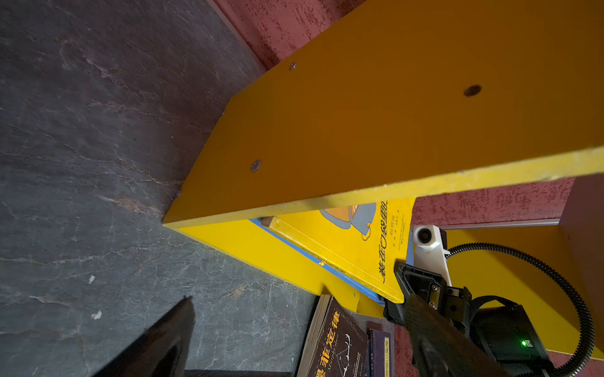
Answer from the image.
Suppose a cable pulls the yellow cartoon-cover book @ [357, 237] and the black book @ [334, 352] toward the lens at the same speed. Does the yellow cartoon-cover book @ [357, 237] arrive first?
[a] no
[b] yes
[b]
If the yellow cartoon-cover book @ [357, 237] gets picked up only if it is not farther from the camera than the black book @ [334, 352], does the yellow cartoon-cover book @ [357, 237] get picked up?
[a] yes
[b] no
[a]
If this photo were flipped horizontally, would the black book @ [334, 352] appear on the right or left side of the gripper?
[a] right
[b] left
[b]
